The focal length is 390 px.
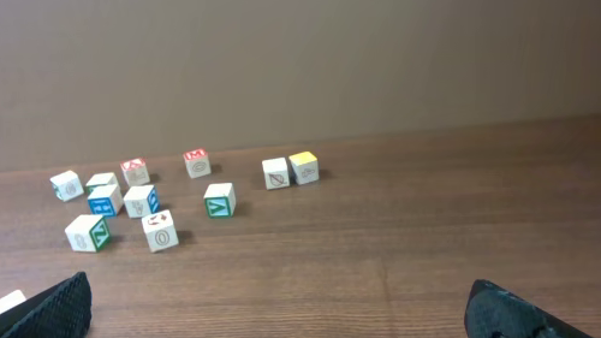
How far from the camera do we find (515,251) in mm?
369

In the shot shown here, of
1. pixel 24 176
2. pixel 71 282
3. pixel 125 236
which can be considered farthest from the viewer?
pixel 24 176

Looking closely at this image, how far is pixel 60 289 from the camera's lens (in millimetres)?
82

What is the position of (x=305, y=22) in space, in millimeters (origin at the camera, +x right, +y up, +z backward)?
(7, 207, -544)

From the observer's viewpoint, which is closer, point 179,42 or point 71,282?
point 71,282

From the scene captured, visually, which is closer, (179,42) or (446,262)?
(446,262)

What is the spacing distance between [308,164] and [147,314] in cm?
25.8

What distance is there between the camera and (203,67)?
572 millimetres

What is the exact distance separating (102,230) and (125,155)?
239 millimetres

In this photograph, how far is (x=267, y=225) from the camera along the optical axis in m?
0.44

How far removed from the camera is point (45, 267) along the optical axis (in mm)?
407

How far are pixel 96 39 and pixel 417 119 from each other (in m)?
0.50

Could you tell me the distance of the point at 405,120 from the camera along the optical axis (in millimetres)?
622

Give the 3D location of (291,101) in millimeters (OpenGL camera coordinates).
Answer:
(-15, 104, -601)

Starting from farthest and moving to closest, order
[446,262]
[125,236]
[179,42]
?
1. [179,42]
2. [125,236]
3. [446,262]

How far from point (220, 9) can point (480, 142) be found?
0.41 metres

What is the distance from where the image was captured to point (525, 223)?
0.40 metres

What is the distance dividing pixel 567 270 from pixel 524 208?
92 millimetres

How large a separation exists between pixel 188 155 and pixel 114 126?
159mm

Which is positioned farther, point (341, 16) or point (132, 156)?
point (132, 156)

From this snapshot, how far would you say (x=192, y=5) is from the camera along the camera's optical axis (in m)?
0.53

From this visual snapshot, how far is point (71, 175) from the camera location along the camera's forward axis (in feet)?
1.77

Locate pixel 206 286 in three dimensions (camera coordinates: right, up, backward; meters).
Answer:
(-0.088, -0.110, -0.363)
